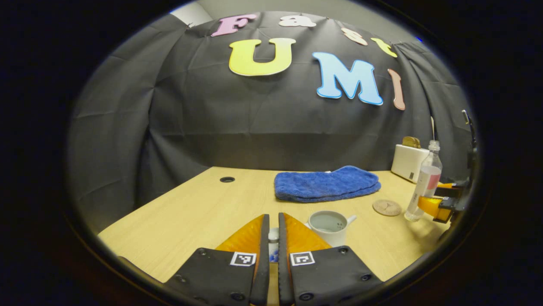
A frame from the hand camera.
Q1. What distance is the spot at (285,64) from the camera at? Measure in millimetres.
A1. approximately 520 millimetres

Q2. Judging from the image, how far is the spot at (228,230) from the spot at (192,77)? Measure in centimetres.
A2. approximately 72.4 centimetres

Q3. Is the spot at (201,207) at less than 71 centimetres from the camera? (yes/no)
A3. yes

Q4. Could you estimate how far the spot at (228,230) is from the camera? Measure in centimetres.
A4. approximately 22.2 centimetres

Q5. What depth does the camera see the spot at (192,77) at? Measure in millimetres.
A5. approximately 502 millimetres

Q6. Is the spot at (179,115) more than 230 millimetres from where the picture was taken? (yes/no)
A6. yes

